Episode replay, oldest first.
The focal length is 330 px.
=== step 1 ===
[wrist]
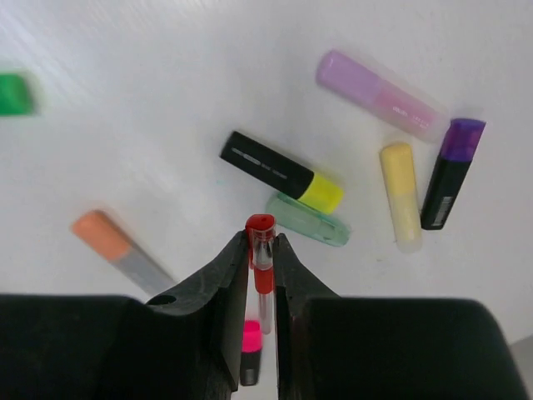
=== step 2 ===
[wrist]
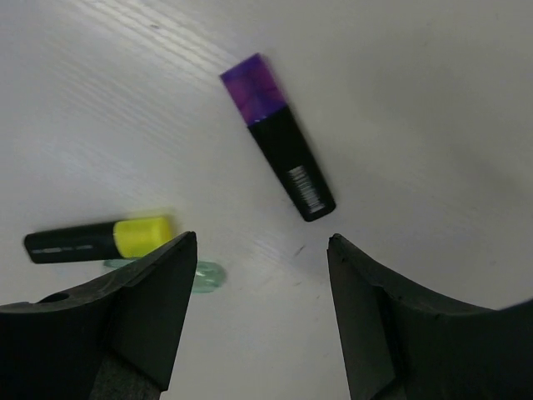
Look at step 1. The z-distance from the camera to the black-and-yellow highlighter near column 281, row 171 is 254 mm.
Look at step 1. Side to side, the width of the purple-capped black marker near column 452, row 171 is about 27 mm.
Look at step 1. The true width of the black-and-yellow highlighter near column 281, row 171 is 26 mm.
